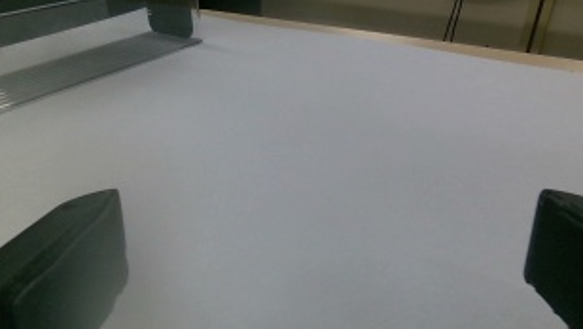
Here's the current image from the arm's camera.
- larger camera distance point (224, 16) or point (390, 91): point (224, 16)
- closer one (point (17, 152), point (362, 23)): point (17, 152)
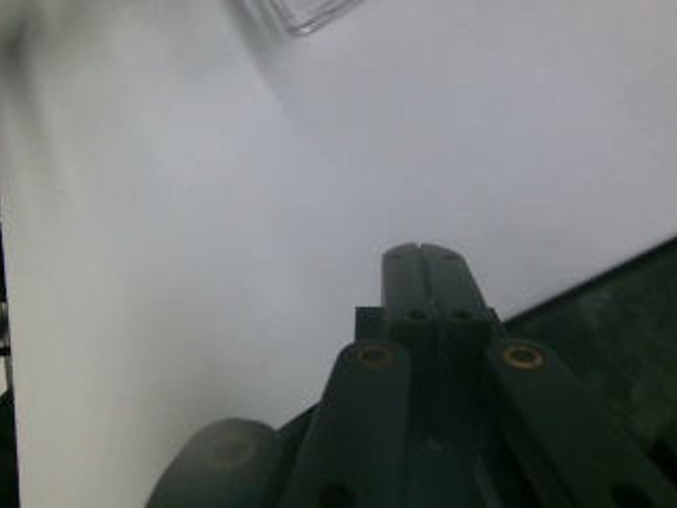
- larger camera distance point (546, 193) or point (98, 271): point (98, 271)
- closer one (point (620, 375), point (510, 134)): point (620, 375)
